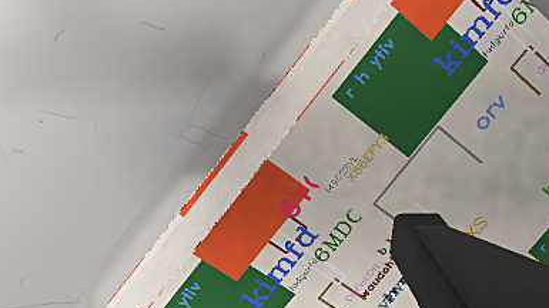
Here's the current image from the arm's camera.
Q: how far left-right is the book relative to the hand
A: right: 5.0 centimeters
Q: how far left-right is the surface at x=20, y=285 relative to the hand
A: left: 5.0 centimeters
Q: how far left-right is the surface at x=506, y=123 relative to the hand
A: right: 9.1 centimeters
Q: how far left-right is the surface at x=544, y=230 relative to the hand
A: right: 10.9 centimeters
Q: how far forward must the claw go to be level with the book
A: 5.4 centimeters
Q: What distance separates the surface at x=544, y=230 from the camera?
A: 19.1 centimeters
